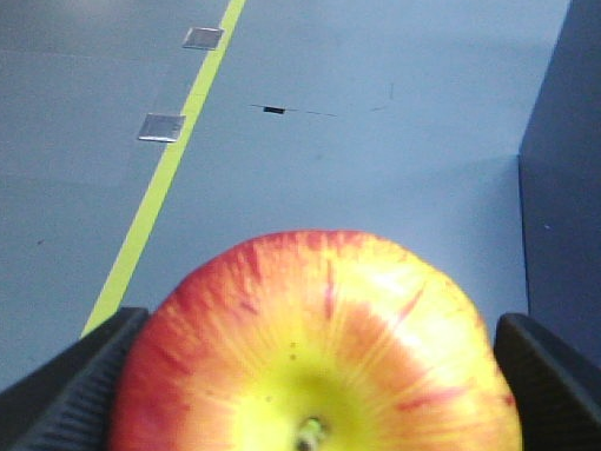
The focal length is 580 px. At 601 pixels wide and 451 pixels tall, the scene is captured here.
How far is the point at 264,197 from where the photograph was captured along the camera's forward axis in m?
1.578

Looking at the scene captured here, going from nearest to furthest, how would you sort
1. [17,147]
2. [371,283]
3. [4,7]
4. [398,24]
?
[371,283]
[17,147]
[398,24]
[4,7]

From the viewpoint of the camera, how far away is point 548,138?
130.9 cm

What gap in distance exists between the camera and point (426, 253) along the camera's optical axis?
1436 millimetres

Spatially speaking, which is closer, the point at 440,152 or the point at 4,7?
the point at 440,152

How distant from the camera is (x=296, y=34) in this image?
2005 millimetres

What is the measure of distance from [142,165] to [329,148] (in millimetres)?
535

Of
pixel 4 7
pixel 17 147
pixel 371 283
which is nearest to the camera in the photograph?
pixel 371 283

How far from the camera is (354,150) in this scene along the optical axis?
65.44 inches

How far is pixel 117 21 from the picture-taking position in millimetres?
2108

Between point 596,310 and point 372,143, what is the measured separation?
873 mm

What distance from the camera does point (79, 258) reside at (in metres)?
1.497

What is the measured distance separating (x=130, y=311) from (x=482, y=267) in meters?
1.362

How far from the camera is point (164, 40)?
2.025 m

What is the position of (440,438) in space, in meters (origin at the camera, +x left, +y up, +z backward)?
(-0.023, -0.035, -0.097)

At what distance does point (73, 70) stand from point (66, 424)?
2064 mm

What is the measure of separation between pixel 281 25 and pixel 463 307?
2.067 m

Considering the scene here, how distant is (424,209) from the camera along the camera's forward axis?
59.90 inches

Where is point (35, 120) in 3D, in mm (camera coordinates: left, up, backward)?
(803, 321, -1812)

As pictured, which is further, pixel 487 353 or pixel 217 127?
pixel 217 127

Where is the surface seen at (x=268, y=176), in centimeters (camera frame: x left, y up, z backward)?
(9.0, 13.8, -162.3)

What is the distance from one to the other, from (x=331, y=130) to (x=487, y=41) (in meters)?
0.665

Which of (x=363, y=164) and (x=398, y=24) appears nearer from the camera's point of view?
(x=363, y=164)
